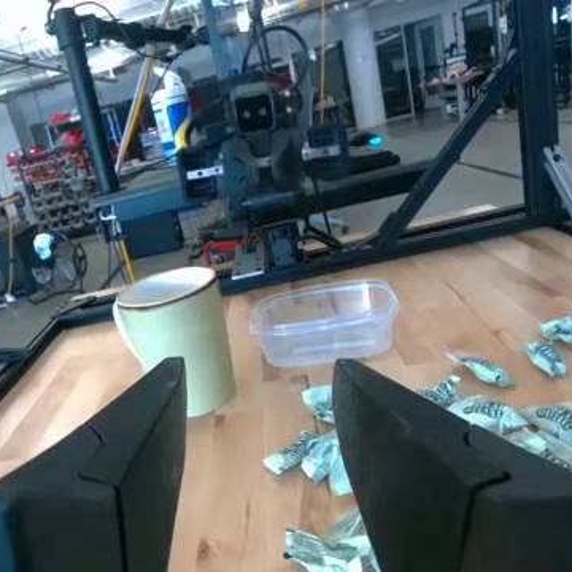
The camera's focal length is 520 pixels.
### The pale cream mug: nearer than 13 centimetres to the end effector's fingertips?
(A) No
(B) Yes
(A) No

